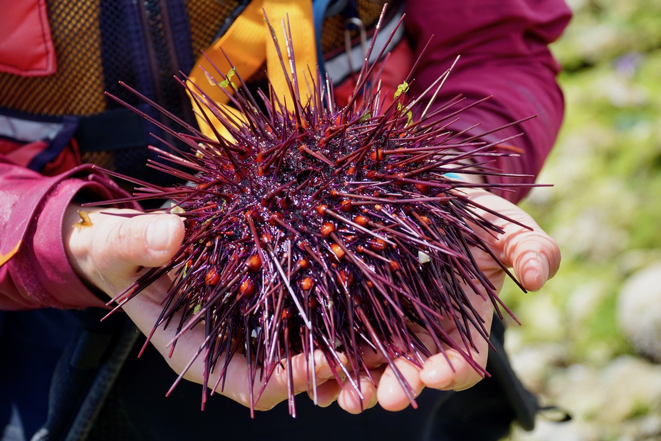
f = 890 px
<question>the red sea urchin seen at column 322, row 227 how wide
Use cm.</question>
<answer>25.8 centimeters</answer>
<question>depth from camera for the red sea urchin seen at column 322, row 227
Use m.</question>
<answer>0.579 meters</answer>
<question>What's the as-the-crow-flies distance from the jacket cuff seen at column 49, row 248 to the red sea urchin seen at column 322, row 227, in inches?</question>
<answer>8.1 inches</answer>
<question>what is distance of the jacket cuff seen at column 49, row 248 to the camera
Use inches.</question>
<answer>25.0 inches</answer>
